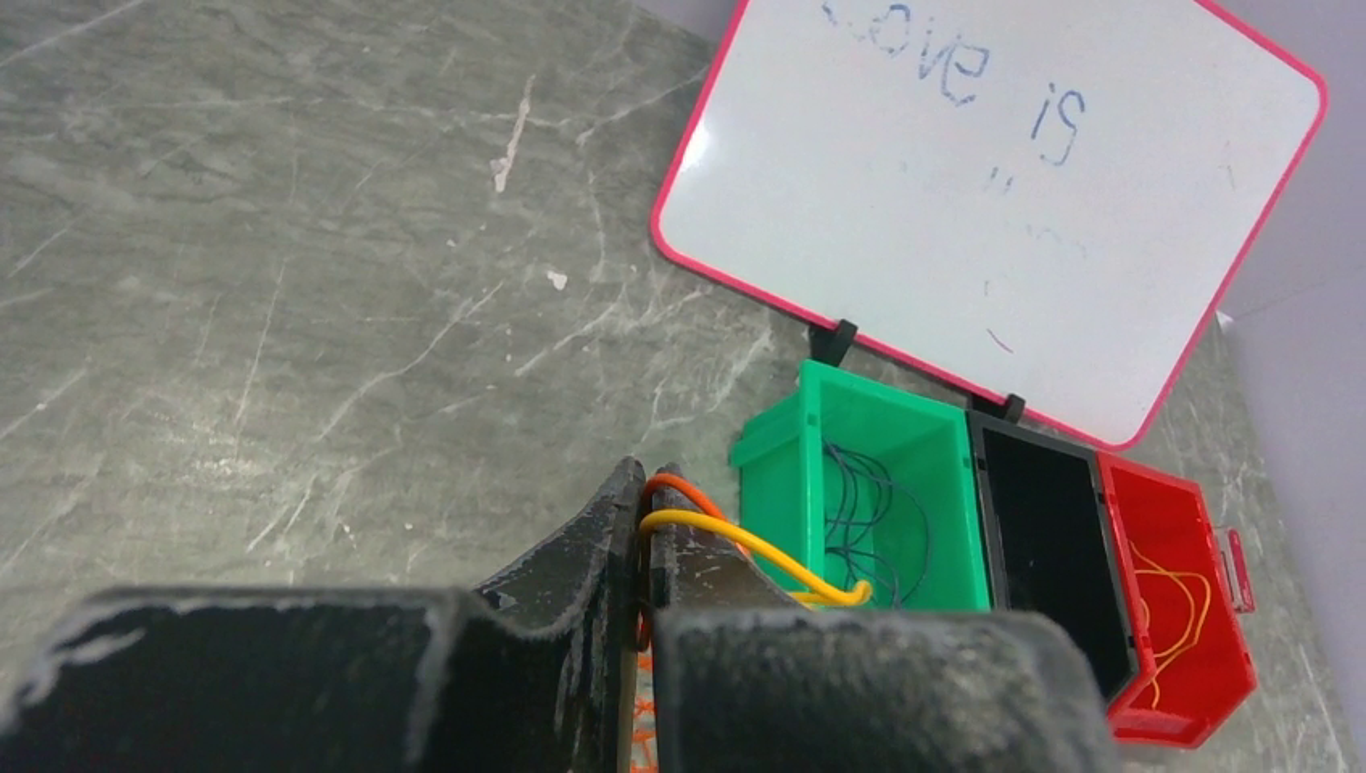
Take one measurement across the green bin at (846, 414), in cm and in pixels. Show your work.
Actual size ≈ 14.6 cm
Opposite edges: (732, 447), (980, 527)
Apparent size = √((980 − 732)² + (527 − 447)²) = 261 px
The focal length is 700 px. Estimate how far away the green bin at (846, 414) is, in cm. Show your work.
Distance = focal length × actual size ÷ apparent size = 700 × 14.6 ÷ 261 = 39.2 cm
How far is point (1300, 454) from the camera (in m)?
0.76
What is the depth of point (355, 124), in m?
0.39
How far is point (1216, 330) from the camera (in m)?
0.80
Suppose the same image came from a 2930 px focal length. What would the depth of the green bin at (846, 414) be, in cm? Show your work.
Distance = focal length × actual size ÷ apparent size = 2930 × 14.6 ÷ 261 = 163.9 cm
